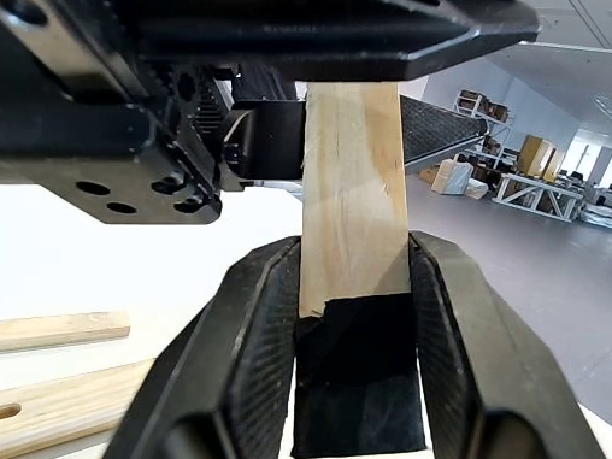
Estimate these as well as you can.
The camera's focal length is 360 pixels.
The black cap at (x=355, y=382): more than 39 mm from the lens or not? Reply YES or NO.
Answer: YES
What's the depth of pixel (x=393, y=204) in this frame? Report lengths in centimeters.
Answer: It's 10.1 cm away.
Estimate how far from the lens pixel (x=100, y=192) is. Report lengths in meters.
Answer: Estimated at 0.092 m.
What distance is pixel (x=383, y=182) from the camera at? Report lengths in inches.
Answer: Its depth is about 4.1 in.
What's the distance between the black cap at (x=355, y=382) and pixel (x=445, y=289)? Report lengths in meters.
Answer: Roughly 0.038 m.
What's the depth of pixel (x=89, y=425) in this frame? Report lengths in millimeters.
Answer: Roughly 250 mm.
